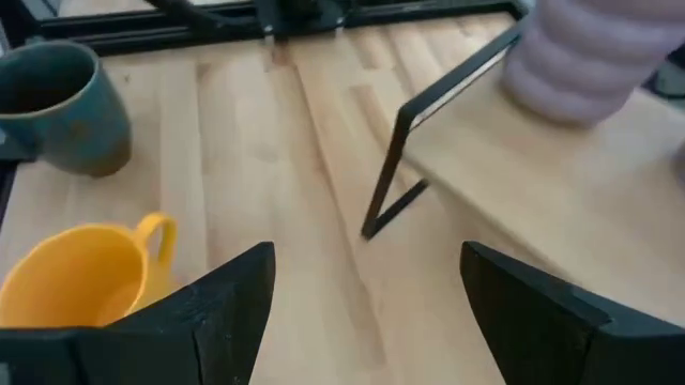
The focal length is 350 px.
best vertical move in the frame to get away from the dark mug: down
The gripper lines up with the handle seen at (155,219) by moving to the left.
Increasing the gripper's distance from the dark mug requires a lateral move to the right.
